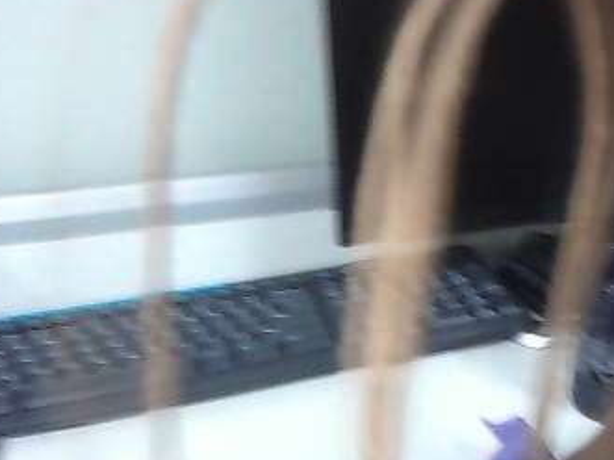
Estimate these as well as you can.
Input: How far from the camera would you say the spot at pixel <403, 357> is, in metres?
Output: I'd say 0.610 m.
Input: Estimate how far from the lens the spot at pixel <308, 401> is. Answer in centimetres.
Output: The depth is 57.5 cm.
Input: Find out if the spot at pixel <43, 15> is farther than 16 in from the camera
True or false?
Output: True.
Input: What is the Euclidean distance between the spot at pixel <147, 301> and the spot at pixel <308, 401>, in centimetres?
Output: Roughly 17.8 cm in a straight line.
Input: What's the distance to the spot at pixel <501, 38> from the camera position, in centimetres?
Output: It's roughly 57.8 cm from the lens.
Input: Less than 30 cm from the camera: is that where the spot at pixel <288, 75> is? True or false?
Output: False.
